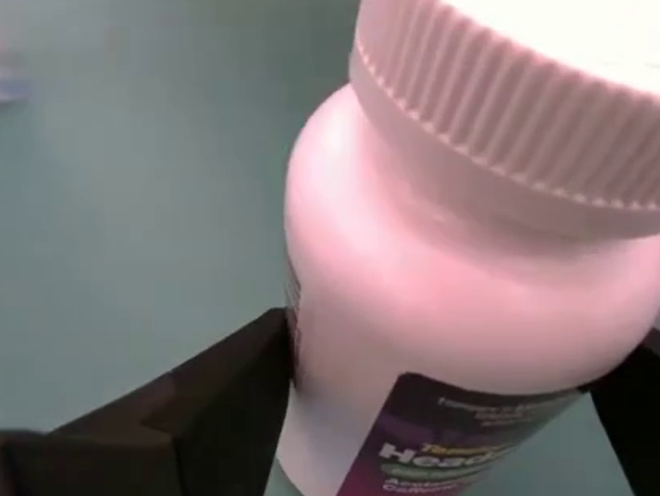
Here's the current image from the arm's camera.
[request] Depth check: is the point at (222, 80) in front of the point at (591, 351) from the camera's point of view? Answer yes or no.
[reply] No.
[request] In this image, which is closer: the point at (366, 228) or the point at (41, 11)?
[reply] The point at (366, 228).
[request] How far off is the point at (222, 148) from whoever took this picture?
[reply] About 224mm.
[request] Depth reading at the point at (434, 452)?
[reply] About 83mm.
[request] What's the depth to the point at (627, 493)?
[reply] About 142mm.
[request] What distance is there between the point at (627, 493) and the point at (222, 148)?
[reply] About 194mm.
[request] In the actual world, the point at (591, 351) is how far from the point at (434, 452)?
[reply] About 33mm.
